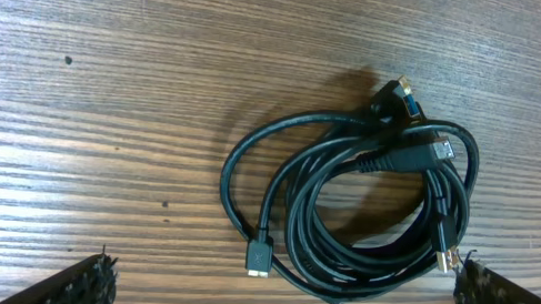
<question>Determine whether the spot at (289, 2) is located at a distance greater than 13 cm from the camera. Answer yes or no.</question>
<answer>yes</answer>
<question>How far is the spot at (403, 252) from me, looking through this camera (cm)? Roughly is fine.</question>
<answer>21 cm</answer>
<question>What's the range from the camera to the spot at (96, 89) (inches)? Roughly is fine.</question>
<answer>7 in</answer>
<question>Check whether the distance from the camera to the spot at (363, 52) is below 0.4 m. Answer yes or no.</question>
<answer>yes</answer>
